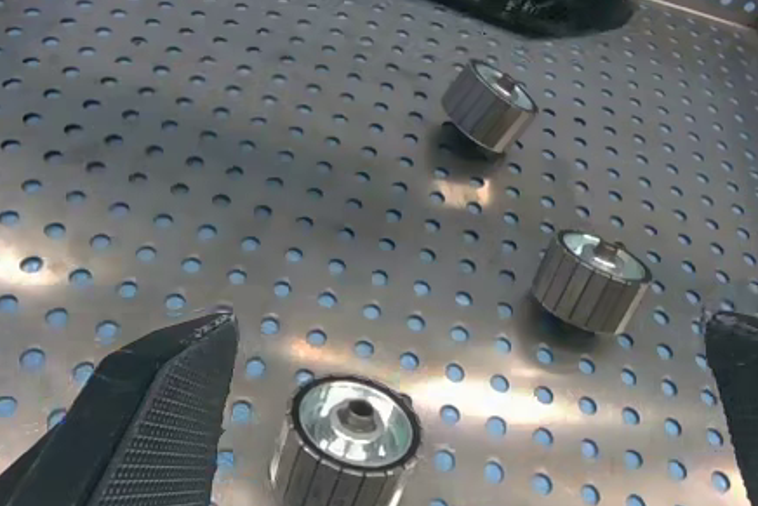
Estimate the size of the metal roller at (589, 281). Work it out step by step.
Real size ≈ 3.7 cm
Edges: (542, 257), (637, 305)
Size in pixels = √((637 − 542)² + (305 − 257)²) = 106 px
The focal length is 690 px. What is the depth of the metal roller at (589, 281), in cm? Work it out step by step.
Depth = focal length × real size ÷ size in pixels = 690 × 3.7 ÷ 106 = 24.1 cm
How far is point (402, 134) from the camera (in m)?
0.300
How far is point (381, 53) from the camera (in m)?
0.336
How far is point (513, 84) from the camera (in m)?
0.302
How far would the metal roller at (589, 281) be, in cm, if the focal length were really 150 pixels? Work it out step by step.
Depth = focal length × real size ÷ size in pixels = 150 × 3.7 ÷ 106 = 5.2 cm
